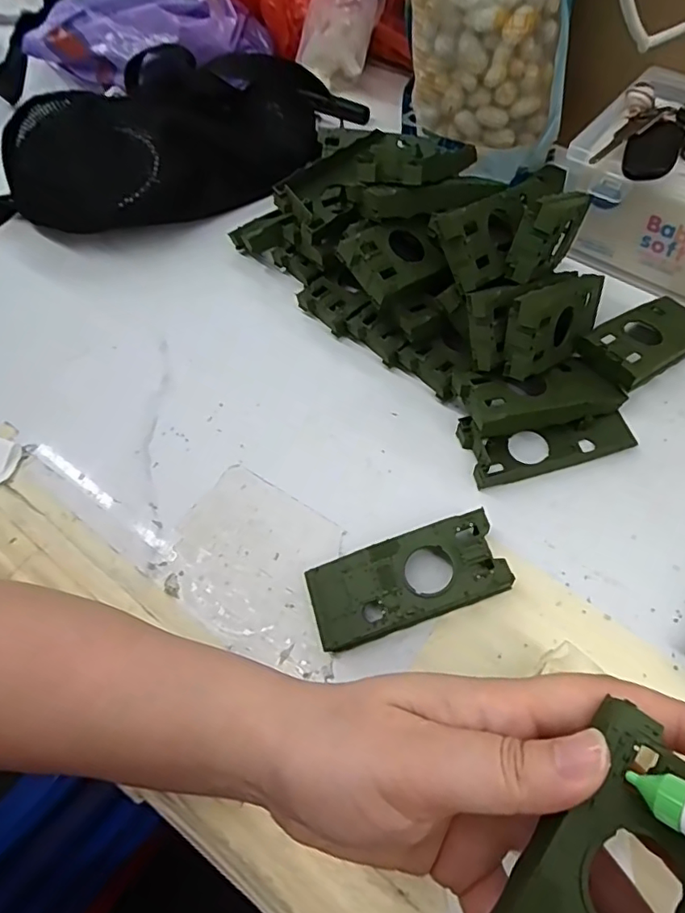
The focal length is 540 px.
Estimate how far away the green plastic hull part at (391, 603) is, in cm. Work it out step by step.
Edge pixels: (318, 631), (506, 561)
Real size ≈ 10.9 cm
Size in pixels = √((506 − 318)² + (631 − 561)²) = 201 px
Distance = focal length × real size / size in pixels = 540 × 10.9 / 201 = 29.3 cm
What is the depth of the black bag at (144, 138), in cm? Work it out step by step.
Edge pixels: (2, 154), (315, 117)
Real size ≈ 28.2 cm
Size in pixels = √((315 − 2)² + (154 − 117)²) = 315 px
Distance = focal length × real size / size in pixels = 540 × 28.2 / 315 = 48.3 cm
